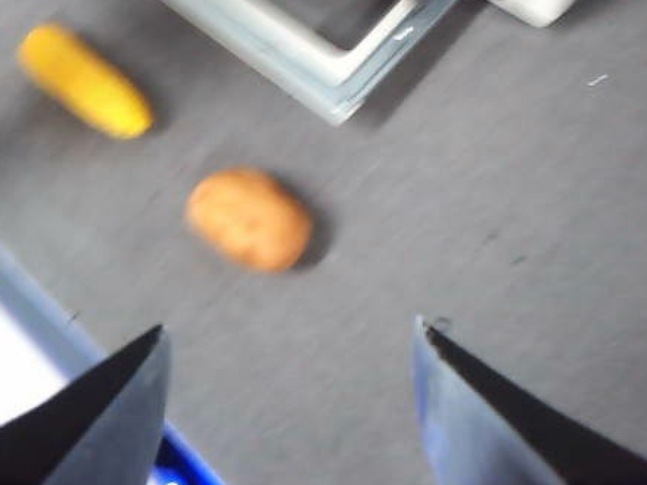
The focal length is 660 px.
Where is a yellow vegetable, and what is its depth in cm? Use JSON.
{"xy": [58, 61], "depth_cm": 53.8}
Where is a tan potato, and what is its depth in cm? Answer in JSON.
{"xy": [242, 211], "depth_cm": 45.3}
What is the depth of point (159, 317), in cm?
49.5
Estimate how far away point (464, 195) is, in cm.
49.1
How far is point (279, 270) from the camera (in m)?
0.46
